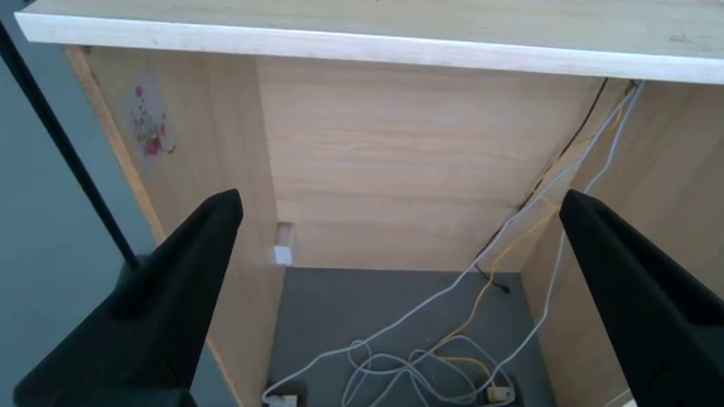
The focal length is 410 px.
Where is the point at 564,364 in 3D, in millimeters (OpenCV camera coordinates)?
(513, 409, 1049)

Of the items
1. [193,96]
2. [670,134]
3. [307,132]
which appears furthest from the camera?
[307,132]

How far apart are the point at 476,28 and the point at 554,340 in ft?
3.407

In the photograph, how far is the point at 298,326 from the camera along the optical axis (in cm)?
116.7

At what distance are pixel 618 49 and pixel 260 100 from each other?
710 millimetres

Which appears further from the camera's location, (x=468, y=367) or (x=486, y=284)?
(x=486, y=284)

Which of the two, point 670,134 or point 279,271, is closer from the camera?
point 670,134

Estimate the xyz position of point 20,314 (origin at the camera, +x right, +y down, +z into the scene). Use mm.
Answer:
(-888, 290, 1129)

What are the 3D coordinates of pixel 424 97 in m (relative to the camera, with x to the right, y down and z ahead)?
(0.130, -0.218, 0.886)

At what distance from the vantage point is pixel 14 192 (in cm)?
125.2

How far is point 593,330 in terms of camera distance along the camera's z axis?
0.943 m

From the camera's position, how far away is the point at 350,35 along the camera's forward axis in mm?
268

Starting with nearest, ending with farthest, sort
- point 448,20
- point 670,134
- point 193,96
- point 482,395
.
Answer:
point 448,20
point 193,96
point 670,134
point 482,395

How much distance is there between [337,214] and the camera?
112.8cm

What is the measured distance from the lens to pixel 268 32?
269mm

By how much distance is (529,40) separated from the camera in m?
0.279

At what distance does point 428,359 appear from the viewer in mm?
1128

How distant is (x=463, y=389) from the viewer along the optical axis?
42.60 inches

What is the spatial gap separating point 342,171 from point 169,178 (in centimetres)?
59.4

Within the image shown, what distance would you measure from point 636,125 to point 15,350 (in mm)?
1544

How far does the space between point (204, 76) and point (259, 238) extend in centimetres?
43.5

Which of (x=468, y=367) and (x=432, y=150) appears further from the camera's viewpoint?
(x=468, y=367)

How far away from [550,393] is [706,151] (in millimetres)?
718
